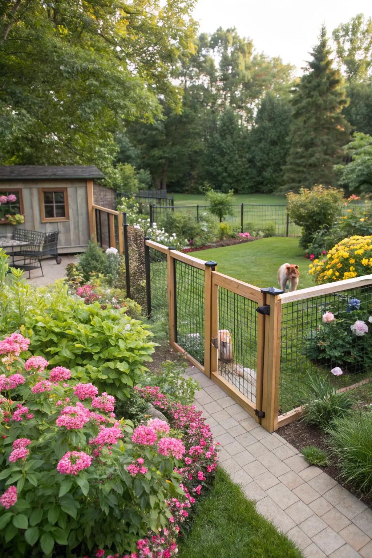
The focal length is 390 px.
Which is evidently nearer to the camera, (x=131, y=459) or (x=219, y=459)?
(x=131, y=459)

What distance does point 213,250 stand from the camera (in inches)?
480

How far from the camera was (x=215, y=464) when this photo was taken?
116 inches

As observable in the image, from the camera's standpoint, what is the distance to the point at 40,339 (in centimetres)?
326

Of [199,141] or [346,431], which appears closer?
[346,431]

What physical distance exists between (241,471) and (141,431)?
1.47 metres

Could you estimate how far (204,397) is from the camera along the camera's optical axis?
4035mm

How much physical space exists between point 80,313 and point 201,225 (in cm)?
1002

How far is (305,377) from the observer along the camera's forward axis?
4113mm

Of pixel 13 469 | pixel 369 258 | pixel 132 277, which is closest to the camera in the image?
pixel 13 469

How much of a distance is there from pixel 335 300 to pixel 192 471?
103 inches

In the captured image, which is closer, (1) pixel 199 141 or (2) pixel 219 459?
(2) pixel 219 459

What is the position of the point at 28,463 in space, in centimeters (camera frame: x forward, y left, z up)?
(178, 71, -83)

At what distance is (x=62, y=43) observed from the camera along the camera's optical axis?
12.2 metres

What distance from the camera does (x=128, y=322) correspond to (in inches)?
144

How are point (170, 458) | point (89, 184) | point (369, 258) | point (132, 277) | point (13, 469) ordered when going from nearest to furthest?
1. point (13, 469)
2. point (170, 458)
3. point (369, 258)
4. point (132, 277)
5. point (89, 184)

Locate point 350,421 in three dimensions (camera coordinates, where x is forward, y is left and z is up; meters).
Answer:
(3.15, -1.32, -1.14)

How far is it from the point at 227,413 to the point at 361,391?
4.52 feet

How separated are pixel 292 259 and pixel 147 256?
573cm

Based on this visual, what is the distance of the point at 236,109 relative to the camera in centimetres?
4006

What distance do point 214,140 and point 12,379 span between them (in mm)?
36963

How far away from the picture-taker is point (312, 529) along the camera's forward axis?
2.50 meters

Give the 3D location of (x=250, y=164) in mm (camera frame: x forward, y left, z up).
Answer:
(36469, -6009, 10621)
